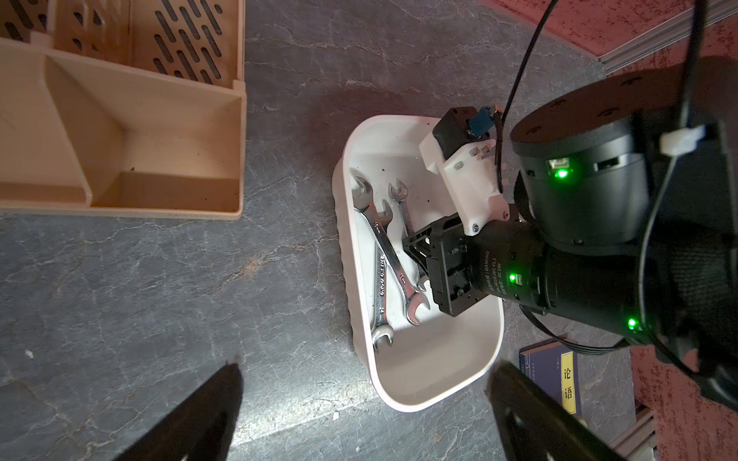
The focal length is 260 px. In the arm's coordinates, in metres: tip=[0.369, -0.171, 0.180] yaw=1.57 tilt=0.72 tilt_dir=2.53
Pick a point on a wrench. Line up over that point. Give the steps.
Wrench: pixel (413, 298)
Going straight down, the gripper lands at: (286, 302)
Offset right in the image ≈ 0.142 m
Offset up in the image ≈ -0.006 m
Image right, in the arm's axes = (cos(yaw), sin(yaw)) = (cos(1.57), sin(1.57)) = (0.001, 1.000)
Image up, in the arm's axes = (-sin(yaw), cos(yaw)) = (-1.000, 0.001)
Move = offset right × image right + offset up × image up = 0.142 × (0.001, 1.000) + (-0.006) × (-1.000, 0.001) = (0.006, 0.142) m
New position = tip + move = (0.369, -0.171) + (0.006, 0.142) = (0.375, -0.029) m
Distance to move = √(0.006² + 0.142²) = 0.142 m
Already lined up (within 0.02 m)? 0.142 ≥ 0.02, so no
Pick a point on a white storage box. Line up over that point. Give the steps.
White storage box: pixel (439, 354)
Going straight down, the gripper lands at: (286, 302)
Offset right in the image ≈ 0.164 m
Offset up in the image ≈ -0.063 m
Image right, in the arm's axes = (cos(yaw), sin(yaw)) = (cos(1.57), sin(1.57)) = (0.001, 1.000)
Image up, in the arm's axes = (-sin(yaw), cos(yaw)) = (-1.000, 0.001)
Move = offset right × image right + offset up × image up = 0.164 × (0.001, 1.000) + (-0.063) × (-1.000, 0.001) = (0.063, 0.164) m
New position = tip + move = (0.369, -0.171) + (0.063, 0.164) = (0.432, -0.007) m
Distance to move = √(0.063² + 0.164²) = 0.176 m
Already lined up (within 0.02 m)? 0.176 ≥ 0.02, so no
